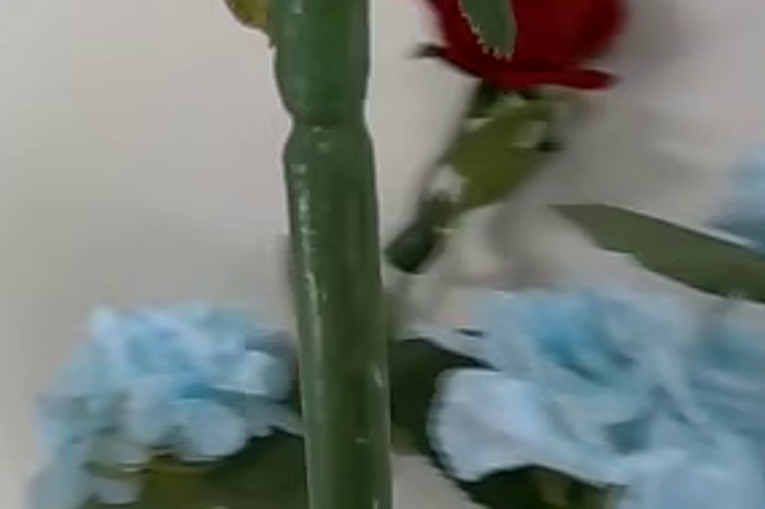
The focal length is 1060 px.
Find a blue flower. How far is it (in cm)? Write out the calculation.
Position in the image: (192, 383)
Edges: (125, 310), (168, 457)
Apparent size = sqrt((168 - 125)**2 + (457 - 310)**2) = 153 px
Physical size ~ 7.4 cm
Depth = focal length * physical size / apparent size = 1060 * 7.4 / 153 = 51.3 cm
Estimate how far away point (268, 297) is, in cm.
54.4
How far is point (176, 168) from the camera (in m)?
0.601
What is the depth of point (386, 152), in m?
0.496
